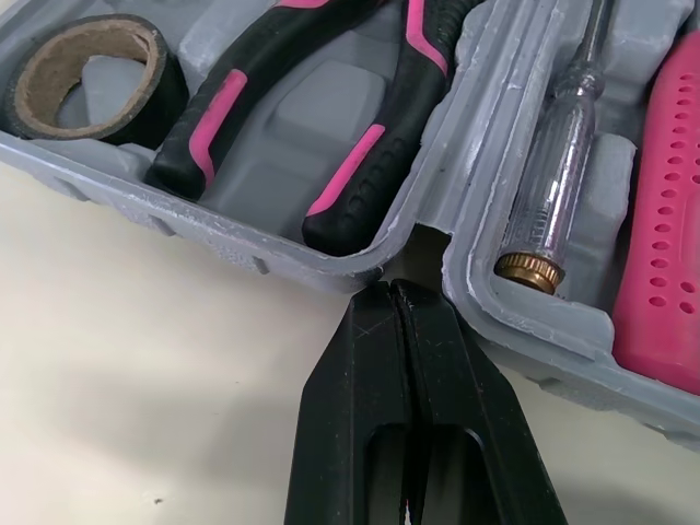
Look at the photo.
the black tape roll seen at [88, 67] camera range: 0.12m.
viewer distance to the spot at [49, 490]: 0.09m.
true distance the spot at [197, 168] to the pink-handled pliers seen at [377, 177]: 0.04m.
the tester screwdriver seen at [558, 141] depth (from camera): 0.10m.
